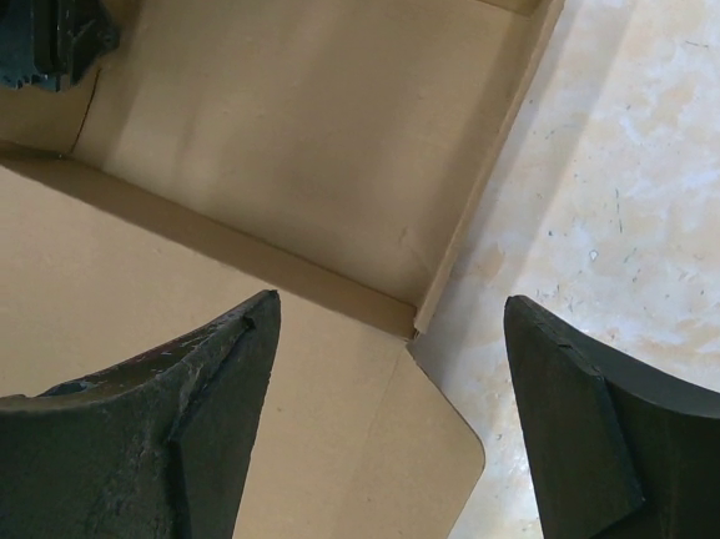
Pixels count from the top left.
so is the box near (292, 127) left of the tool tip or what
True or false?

True

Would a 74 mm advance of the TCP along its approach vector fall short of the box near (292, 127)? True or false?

True

